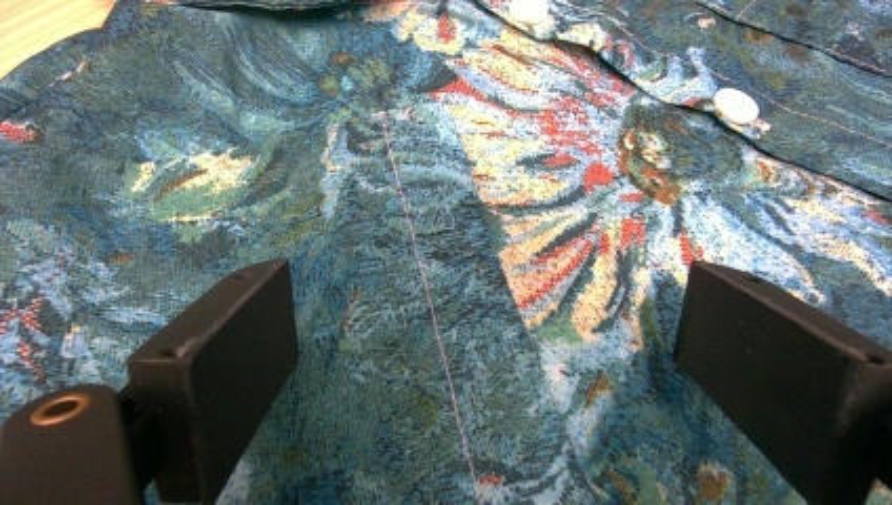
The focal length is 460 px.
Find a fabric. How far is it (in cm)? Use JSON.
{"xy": [491, 173], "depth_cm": 15.3}
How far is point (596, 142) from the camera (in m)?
0.161
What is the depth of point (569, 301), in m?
0.130
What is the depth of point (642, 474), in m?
0.110
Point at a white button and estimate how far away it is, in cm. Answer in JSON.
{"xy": [735, 104], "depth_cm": 17.1}
